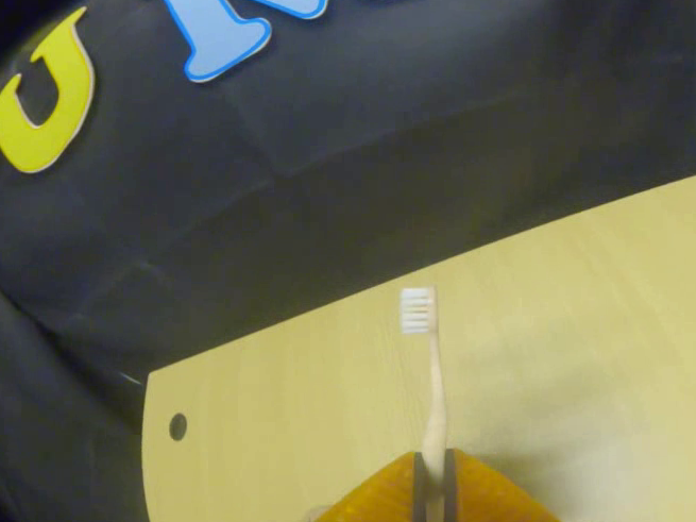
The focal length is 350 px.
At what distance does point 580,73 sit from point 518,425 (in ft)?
1.69

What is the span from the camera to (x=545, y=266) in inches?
14.29

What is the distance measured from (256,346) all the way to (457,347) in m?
0.31

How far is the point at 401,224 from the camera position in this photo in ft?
1.74

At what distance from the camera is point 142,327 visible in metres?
0.69

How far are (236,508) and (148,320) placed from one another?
513 millimetres

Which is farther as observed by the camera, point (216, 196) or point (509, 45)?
point (216, 196)

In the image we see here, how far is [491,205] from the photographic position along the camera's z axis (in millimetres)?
498

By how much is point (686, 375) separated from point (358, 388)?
364 mm

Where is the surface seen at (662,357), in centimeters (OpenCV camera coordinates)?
(30.3, 10.2, 21.4)

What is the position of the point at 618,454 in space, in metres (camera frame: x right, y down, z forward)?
(0.228, 0.192, 0.180)

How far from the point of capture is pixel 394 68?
0.36 m

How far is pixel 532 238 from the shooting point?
1.320 ft

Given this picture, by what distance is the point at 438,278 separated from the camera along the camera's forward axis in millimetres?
432

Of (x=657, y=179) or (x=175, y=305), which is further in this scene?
(x=175, y=305)

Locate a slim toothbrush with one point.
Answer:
(435, 386)

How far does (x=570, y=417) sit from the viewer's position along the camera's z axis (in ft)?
0.76

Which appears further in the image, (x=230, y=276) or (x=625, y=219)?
(x=230, y=276)
